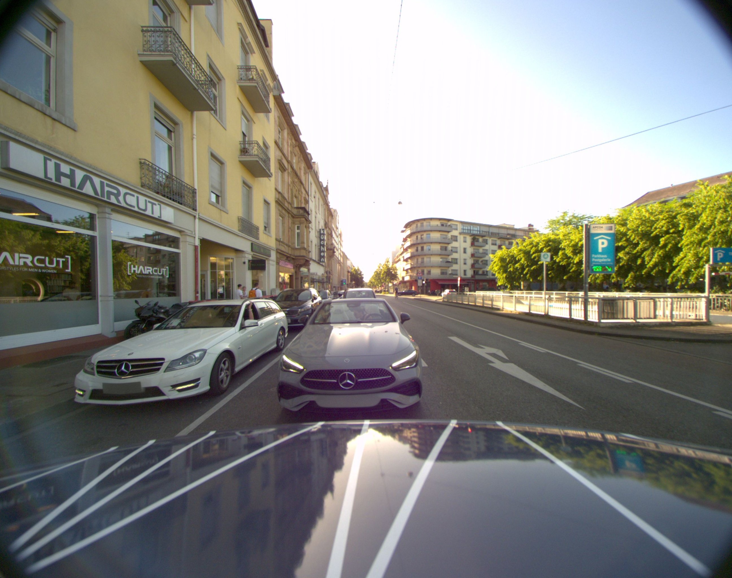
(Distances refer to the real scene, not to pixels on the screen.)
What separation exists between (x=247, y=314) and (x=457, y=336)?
6628mm

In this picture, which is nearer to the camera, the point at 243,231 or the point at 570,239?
the point at 243,231

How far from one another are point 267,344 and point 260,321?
56 centimetres

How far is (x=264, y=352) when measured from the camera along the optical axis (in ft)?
18.7

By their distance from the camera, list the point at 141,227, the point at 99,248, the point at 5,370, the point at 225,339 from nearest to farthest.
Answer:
the point at 225,339
the point at 5,370
the point at 99,248
the point at 141,227

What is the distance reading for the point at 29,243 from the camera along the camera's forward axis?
913 cm

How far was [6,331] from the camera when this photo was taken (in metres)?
4.97

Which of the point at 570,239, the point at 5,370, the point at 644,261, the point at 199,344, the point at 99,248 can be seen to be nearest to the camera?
the point at 199,344

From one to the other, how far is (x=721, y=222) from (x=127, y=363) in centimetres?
2428

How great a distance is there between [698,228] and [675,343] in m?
12.6

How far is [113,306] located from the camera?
280 inches

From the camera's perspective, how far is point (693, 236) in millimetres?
14911

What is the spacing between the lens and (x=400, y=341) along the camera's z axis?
381cm

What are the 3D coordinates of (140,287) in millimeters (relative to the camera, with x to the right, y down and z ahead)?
(-9857, -201, 11152)

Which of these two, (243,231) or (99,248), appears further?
(243,231)

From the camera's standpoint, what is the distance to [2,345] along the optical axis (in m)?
4.90

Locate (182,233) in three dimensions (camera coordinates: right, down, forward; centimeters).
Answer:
(-680, -215, 944)

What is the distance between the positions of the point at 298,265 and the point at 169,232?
1561 cm

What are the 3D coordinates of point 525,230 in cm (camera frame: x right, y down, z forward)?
(4558, -1776, 7386)

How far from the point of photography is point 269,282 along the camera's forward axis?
709 inches

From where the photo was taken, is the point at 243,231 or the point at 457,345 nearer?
the point at 457,345

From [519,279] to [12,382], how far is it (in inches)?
1424

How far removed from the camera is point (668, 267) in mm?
16604
